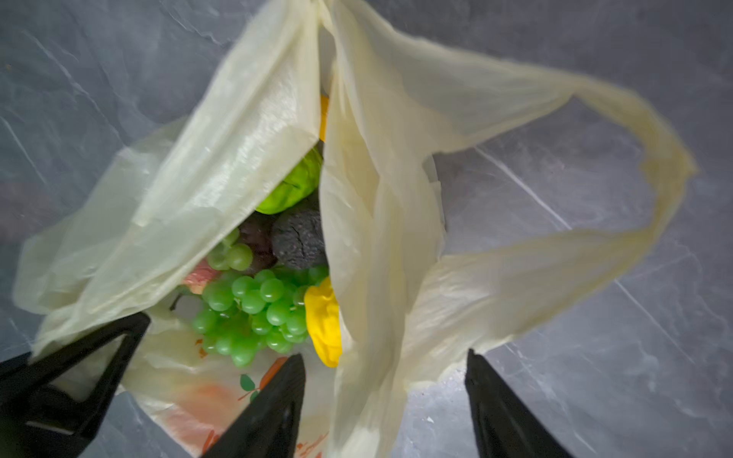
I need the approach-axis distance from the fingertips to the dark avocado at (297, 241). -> The dark avocado at (297, 241): 0.108 meters.
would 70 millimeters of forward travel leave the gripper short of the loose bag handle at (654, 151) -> yep
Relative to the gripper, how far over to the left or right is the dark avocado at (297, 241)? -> It comes to 0.063 meters left.
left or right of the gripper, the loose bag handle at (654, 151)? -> right
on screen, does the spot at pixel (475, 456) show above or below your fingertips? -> In the camera image, the spot at pixel (475, 456) is below the fingertips.
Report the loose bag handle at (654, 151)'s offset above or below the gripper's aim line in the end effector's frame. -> It's 0.047 meters up.
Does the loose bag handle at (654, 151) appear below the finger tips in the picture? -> Nope.
